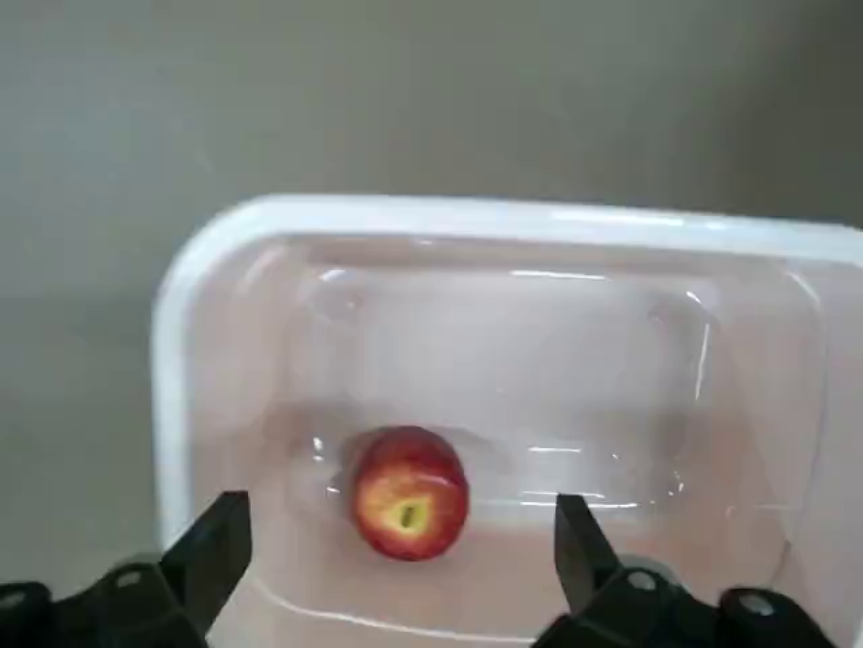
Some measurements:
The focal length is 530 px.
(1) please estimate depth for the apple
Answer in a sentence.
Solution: I'd estimate 12.0 in.
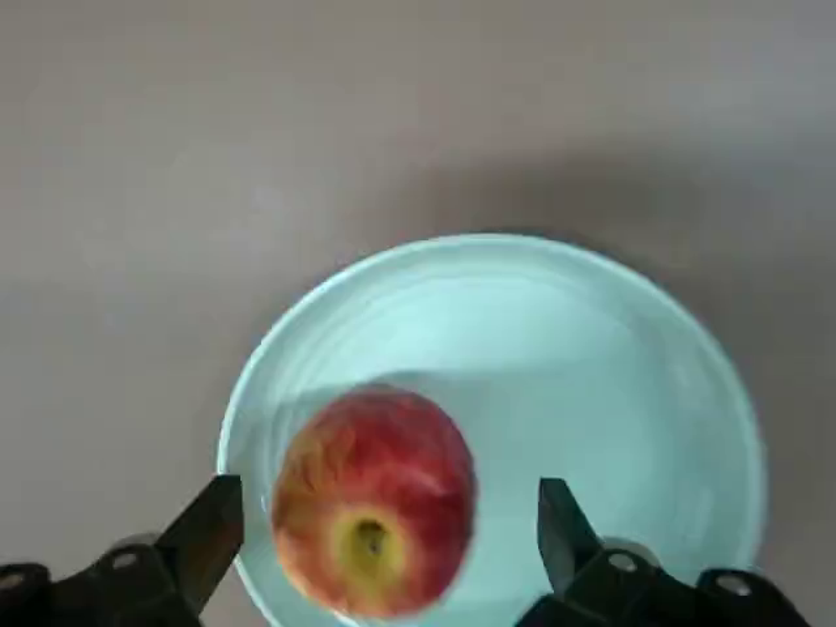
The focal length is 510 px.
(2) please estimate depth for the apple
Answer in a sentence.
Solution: I'd estimate 5.8 in.
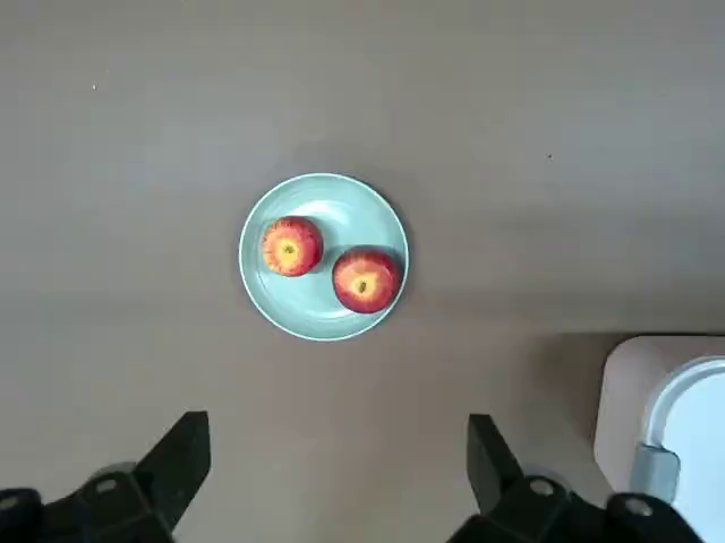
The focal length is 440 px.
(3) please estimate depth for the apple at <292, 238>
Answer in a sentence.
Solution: I'd estimate 18.6 in.
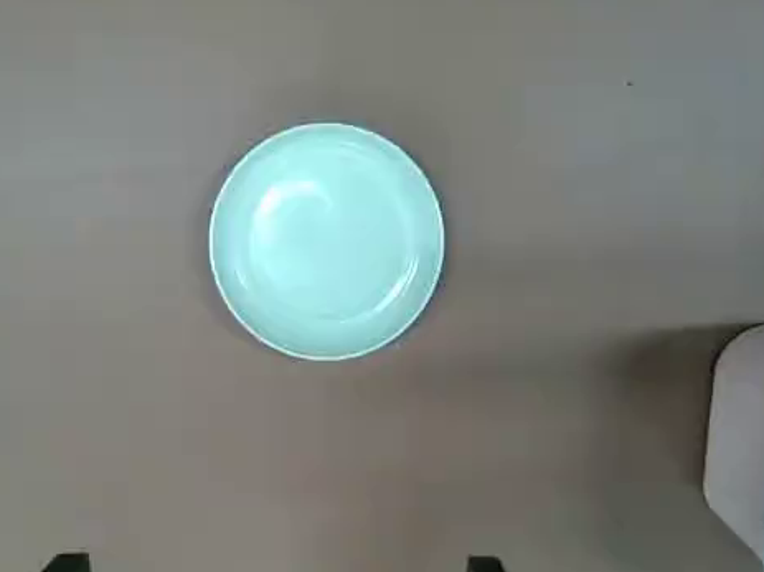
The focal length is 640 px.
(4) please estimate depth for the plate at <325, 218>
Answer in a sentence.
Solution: I'd estimate 21.8 in.
